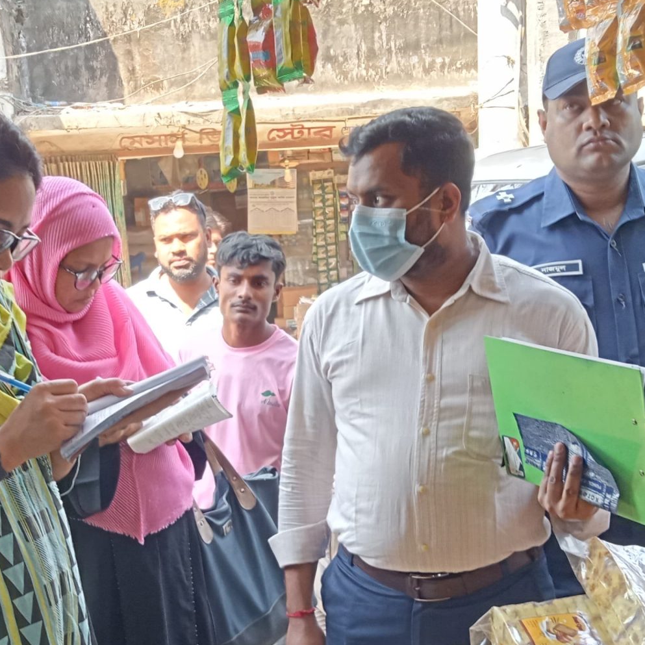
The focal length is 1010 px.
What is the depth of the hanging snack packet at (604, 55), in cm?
154.1
